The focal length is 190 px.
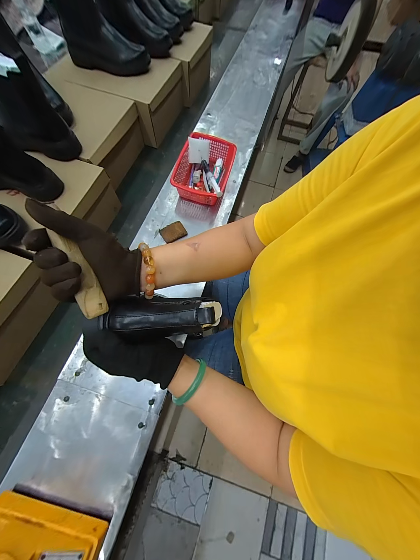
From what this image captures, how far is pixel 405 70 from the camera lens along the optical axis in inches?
37.71

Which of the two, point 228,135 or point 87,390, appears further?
point 228,135

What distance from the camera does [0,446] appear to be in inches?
14.64

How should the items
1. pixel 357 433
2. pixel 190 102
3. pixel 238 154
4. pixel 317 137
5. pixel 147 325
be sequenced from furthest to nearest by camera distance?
pixel 317 137, pixel 190 102, pixel 238 154, pixel 147 325, pixel 357 433

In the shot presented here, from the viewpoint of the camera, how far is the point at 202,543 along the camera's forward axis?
0.89m

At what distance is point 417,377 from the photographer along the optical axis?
0.12 meters

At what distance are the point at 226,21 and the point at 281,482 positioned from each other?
179.6 cm

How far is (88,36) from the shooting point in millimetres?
519

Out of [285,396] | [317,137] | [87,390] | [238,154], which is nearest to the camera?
[285,396]

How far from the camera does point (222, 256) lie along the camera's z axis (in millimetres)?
284

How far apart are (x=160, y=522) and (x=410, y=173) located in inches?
59.50

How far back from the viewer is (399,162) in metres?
0.15

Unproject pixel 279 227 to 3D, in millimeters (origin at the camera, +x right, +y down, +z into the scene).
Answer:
(93, -69, 248)

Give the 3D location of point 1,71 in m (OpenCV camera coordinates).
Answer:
(-0.361, -0.362, 0.324)

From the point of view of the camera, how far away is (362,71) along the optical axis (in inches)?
46.97

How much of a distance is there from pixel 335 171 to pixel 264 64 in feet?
3.55

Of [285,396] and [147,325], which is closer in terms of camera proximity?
[285,396]

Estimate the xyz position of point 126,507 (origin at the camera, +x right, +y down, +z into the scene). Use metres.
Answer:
(-0.153, 0.417, 0.343)

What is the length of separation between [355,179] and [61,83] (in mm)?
842

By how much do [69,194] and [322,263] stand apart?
52.8 cm

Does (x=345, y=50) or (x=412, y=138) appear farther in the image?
(x=345, y=50)

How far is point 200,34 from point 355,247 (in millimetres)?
1002

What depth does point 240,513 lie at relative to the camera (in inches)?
36.95
